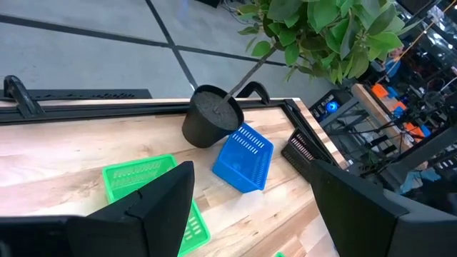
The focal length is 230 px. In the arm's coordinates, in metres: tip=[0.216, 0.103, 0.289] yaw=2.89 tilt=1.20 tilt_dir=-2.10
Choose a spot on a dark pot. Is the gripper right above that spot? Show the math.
Dark pot: pixel (211, 125)
Going straight down, the gripper lands: below the image
Gap right in the image ≈ 0.086 m
Gap up in the image ≈ 0.253 m
Image right, in the arm's axes = (cos(yaw), sin(yaw)) = (cos(2.89), sin(2.89)) = (-0.969, 0.249)
Image up, in the arm's axes = (-sin(yaw), cos(yaw)) = (-0.249, -0.969)
Move = gap right × image right + gap up × image up = 0.086 × (-0.969, 0.249) + 0.253 × (-0.249, -0.969) = (-0.146, -0.224) m
Goal = tip + move = (0.216, 0.103) + (-0.146, -0.224) = (0.070, -0.121) m
Length of the move = √((-0.146)² + (-0.224)²) = 0.267 m
Lined up (within 0.02 m)? 0.267 ≥ 0.02, so no
